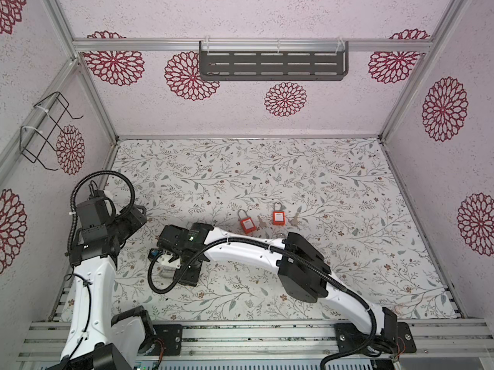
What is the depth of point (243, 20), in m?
0.897
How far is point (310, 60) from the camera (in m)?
0.950
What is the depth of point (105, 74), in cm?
103.6
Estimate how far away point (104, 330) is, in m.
0.433
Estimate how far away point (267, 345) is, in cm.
75.7
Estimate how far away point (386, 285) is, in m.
0.852
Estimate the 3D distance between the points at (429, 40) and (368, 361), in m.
0.986
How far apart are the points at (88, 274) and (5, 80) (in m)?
0.524
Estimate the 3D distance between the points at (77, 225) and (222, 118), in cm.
73.9
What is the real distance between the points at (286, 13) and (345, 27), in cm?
20.1
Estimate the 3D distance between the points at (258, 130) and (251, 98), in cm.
17.5
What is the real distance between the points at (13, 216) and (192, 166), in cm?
58.1
